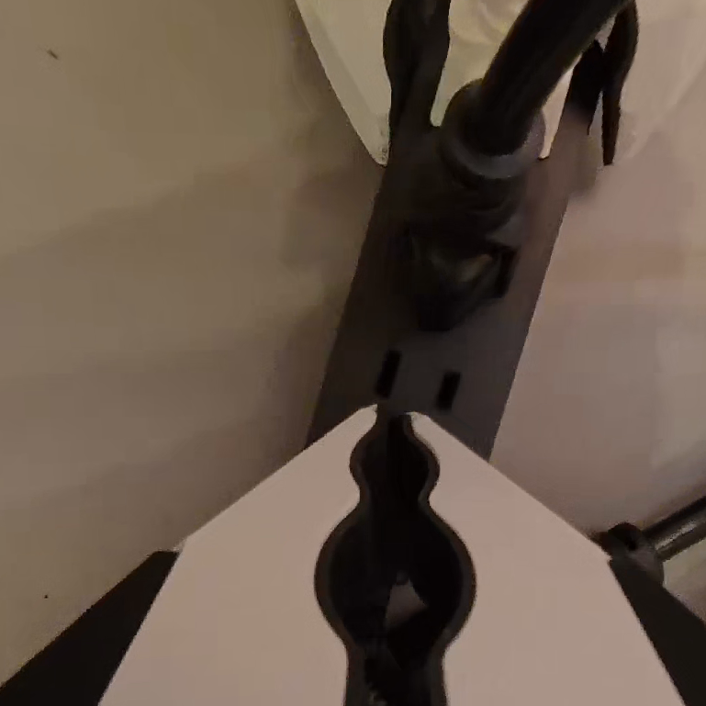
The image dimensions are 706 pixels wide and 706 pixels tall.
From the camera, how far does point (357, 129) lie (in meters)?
0.176

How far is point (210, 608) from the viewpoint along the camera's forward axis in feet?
0.275

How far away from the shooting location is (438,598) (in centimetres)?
10.0

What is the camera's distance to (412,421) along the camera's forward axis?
12.6 centimetres

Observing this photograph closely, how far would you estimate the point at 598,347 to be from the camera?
178 millimetres

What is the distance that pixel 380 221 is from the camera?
0.535 feet

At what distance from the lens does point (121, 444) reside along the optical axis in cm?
18.2

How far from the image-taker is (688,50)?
149 millimetres

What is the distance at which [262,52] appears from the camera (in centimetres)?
19.2
